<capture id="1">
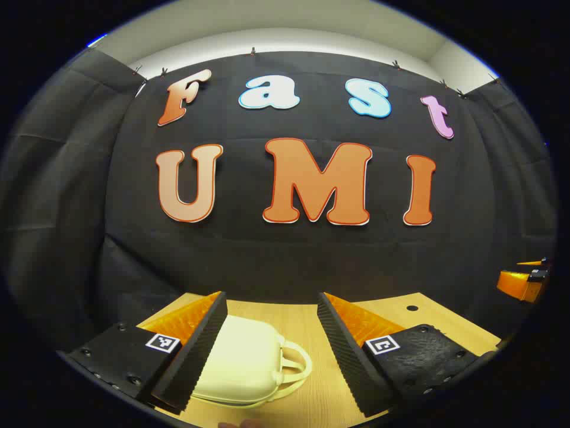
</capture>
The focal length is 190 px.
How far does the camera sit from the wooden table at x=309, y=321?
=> 651 mm.
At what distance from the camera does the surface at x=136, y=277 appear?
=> 649 mm.
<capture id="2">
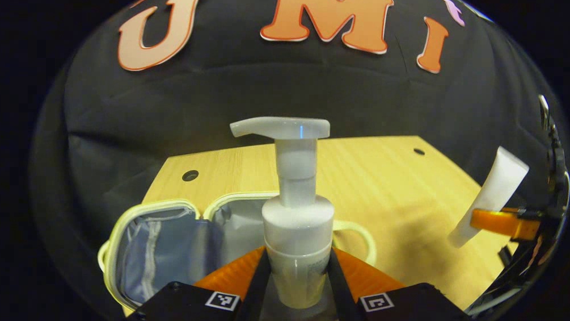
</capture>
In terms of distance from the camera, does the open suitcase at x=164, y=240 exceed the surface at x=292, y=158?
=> Yes.
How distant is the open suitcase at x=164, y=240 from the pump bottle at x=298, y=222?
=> 341 mm.
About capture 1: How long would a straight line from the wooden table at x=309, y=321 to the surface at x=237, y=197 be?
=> 624 mm.
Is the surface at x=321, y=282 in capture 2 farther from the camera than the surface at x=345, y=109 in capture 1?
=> No.
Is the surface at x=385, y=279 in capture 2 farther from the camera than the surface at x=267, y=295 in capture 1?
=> No.
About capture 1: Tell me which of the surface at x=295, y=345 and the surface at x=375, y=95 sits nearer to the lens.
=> The surface at x=295, y=345.
